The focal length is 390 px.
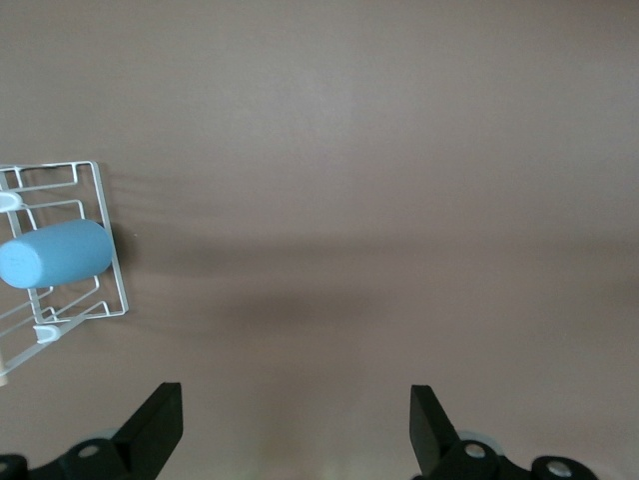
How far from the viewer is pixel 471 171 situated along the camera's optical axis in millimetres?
565

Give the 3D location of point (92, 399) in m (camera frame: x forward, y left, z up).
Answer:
(0.624, 0.375, -0.252)

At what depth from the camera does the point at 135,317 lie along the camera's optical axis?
0.60 meters

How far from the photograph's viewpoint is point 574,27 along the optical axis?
1.723ft

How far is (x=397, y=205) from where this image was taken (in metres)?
0.57

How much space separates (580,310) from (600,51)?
384 millimetres

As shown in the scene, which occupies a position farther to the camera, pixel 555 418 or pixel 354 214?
pixel 555 418

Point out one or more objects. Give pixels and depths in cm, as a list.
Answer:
- cup (55, 255): 42.3 cm
- rack (113, 268): 57.5 cm

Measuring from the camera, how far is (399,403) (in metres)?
0.64

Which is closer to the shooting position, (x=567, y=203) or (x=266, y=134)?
(x=266, y=134)

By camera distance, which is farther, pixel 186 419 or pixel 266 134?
pixel 186 419

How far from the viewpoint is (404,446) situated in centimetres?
66.1

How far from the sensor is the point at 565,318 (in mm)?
620

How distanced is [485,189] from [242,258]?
1.237ft

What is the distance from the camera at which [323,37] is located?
0.52 meters

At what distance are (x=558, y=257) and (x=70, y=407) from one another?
0.82 meters

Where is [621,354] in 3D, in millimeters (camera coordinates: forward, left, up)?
(636, -496, -183)

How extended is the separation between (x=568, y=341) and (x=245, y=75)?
64.9 cm
